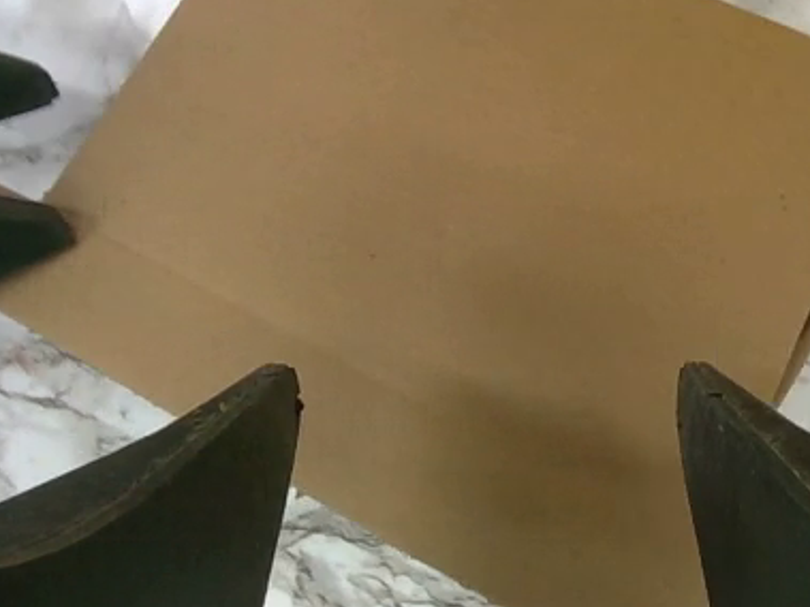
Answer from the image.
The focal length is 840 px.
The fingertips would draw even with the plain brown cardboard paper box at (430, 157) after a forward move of three inches.
